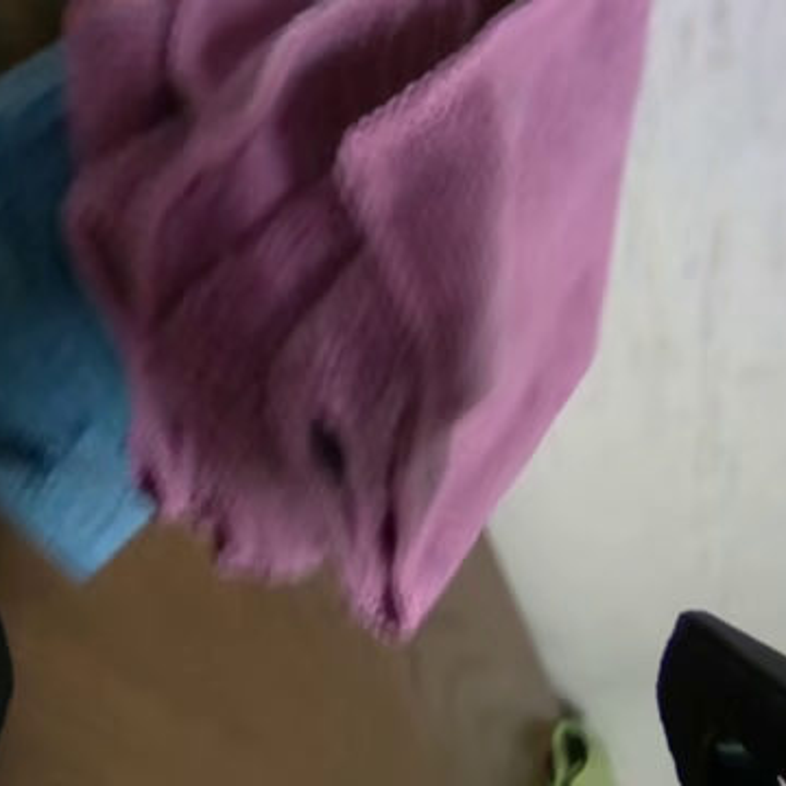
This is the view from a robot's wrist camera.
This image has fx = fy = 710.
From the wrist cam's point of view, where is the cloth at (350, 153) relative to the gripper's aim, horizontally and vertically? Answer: 0.004 m right, then 0.058 m up.
